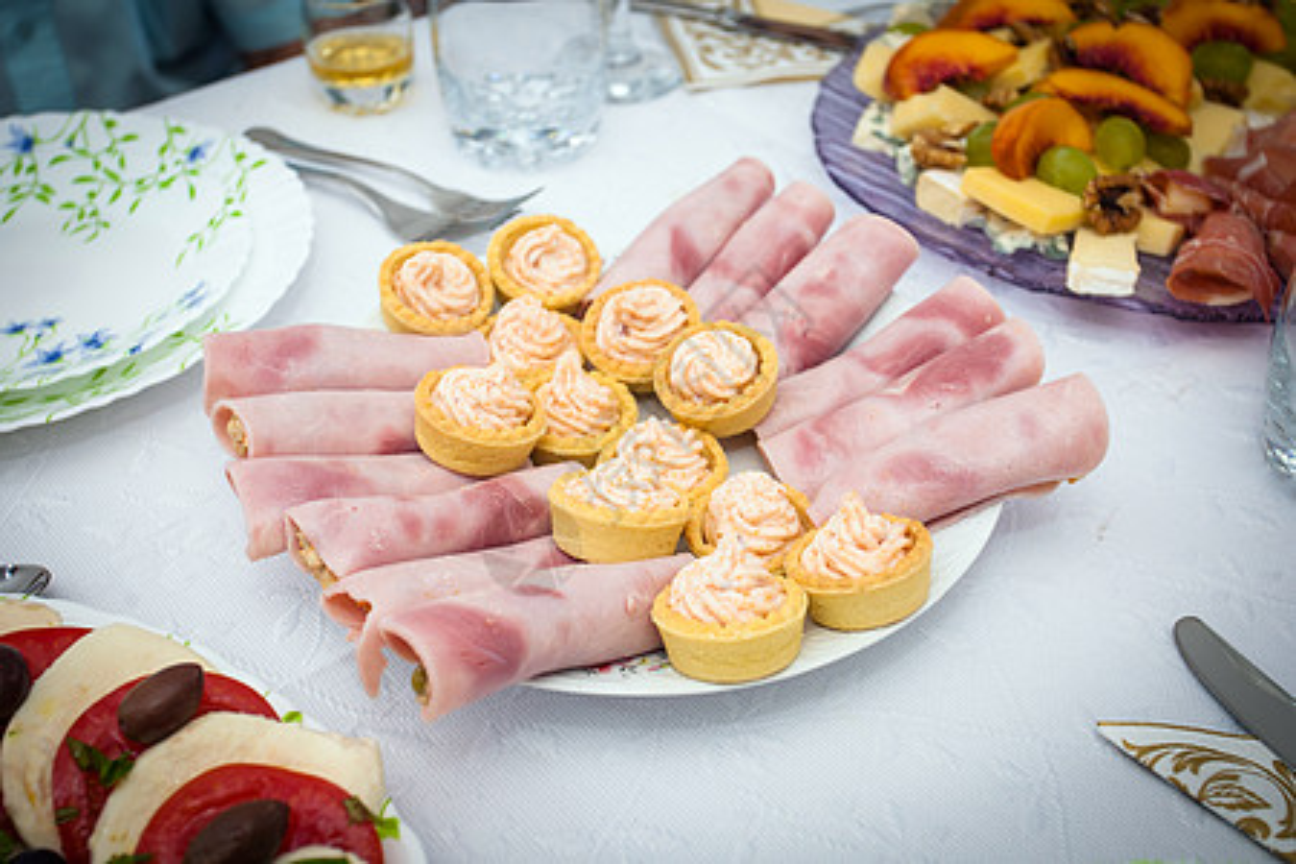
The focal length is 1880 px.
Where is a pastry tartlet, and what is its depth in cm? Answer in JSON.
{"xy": [862, 568], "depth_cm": 58.4}
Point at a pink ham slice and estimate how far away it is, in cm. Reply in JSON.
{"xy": [528, 629], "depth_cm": 57.0}
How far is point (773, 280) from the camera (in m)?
0.748
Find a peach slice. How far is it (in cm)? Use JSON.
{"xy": [1118, 99], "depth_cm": 80.9}
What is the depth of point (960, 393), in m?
0.665
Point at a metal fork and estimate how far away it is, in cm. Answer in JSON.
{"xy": [347, 159], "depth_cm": 84.6}
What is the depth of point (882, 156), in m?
0.831
